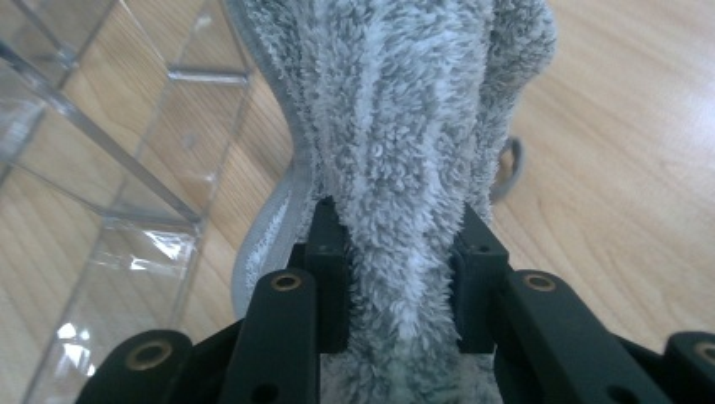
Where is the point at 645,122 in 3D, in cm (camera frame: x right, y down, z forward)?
(12.7, -3.5, 16.0)

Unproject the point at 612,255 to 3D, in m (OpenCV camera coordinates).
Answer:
(0.096, 0.020, 0.137)

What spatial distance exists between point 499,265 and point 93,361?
5.61 inches

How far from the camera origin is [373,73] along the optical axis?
0.245ft

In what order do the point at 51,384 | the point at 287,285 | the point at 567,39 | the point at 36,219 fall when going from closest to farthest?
1. the point at 287,285
2. the point at 51,384
3. the point at 36,219
4. the point at 567,39

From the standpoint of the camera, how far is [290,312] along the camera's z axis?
0.202 ft

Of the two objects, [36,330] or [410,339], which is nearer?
[410,339]

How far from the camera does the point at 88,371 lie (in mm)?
129

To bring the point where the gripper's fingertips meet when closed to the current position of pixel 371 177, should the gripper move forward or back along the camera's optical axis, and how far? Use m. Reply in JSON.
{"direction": "back", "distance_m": 0.036}

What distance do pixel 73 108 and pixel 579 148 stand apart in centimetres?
23.8

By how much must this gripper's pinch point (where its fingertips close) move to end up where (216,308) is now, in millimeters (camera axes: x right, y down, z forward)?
(-61, 33, 23)

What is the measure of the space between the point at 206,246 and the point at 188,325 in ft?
0.10

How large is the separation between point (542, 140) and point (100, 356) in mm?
193

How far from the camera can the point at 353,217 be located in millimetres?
78

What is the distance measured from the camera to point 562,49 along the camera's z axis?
0.591 feet

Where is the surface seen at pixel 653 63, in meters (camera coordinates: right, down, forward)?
(0.142, -0.066, 0.174)

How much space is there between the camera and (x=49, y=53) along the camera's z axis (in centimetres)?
19.8

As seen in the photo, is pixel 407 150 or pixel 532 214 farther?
pixel 532 214

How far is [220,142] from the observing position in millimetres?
167

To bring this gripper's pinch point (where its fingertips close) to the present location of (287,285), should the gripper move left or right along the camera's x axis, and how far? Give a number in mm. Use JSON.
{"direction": "left", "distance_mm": 22}

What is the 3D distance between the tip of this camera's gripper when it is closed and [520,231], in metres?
0.06

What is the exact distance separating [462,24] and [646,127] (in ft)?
0.45

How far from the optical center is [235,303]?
0.13 meters

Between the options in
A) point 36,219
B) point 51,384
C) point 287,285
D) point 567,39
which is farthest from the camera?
point 567,39

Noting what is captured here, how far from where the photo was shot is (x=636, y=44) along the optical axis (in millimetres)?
179

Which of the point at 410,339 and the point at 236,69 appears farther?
the point at 236,69

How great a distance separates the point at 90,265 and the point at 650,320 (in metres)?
0.21
